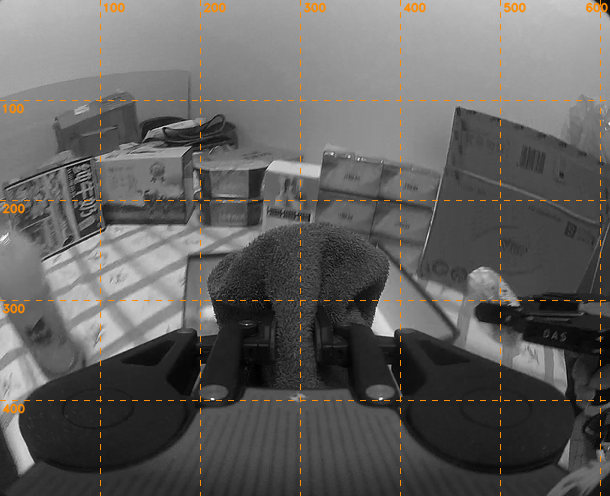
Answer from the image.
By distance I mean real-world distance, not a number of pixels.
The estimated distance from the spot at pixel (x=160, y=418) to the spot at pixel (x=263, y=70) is 1.48 m.
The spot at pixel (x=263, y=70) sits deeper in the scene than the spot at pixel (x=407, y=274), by 0.80 m.
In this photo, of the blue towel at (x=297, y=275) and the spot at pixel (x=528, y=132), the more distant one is the spot at pixel (x=528, y=132).
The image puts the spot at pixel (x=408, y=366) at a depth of 0.08 m.
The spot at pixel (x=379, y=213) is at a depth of 0.60 m.
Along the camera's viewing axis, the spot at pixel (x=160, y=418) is 0.05 m out.
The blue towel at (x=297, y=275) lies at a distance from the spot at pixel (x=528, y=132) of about 0.54 m.
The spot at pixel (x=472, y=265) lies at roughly 0.54 m from the camera.
